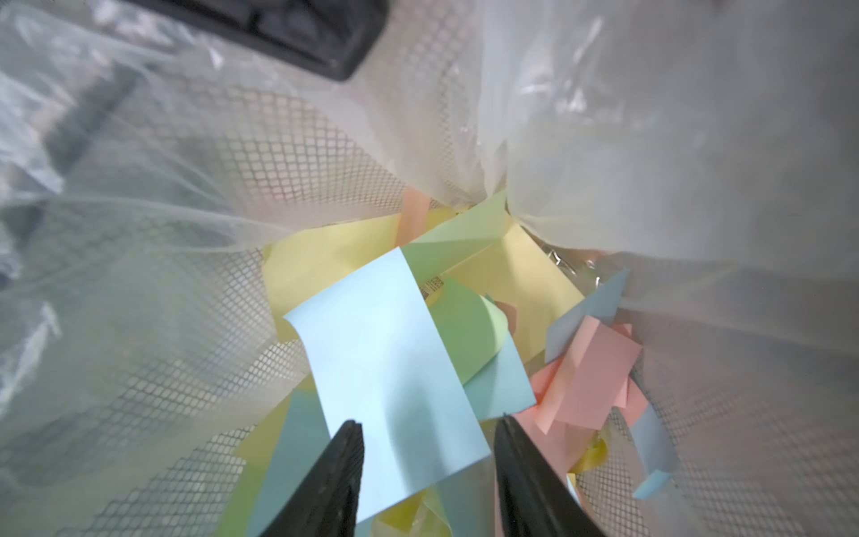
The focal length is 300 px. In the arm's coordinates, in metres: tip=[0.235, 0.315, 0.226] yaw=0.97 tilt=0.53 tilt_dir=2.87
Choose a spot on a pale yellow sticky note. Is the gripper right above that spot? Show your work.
Pale yellow sticky note: at (511, 271)
Going straight down, the gripper lands at: (433, 415)
Offset right in the picture ~ 0.032 m
Offset up in the picture ~ 0.049 m
Picture right, in the arm's axes = (cos(yaw), sin(yaw)) = (cos(0.97), sin(0.97)) = (0.565, 0.825)
Picture up, in the arm's axes = (-sin(yaw), cos(yaw)) = (-0.825, 0.565)
Move = offset right * picture right + offset up * picture up = 0.032 * (0.565, 0.825) + 0.049 * (-0.825, 0.565) = (-0.022, 0.054) m
New position = tip + move = (0.235, 0.315) + (-0.022, 0.054) = (0.213, 0.369) m
Length of the move = sqrt((-0.022)**2 + 0.054**2) = 0.058 m
Lined up (within 0.02 m)? 0.058 >= 0.02, so no
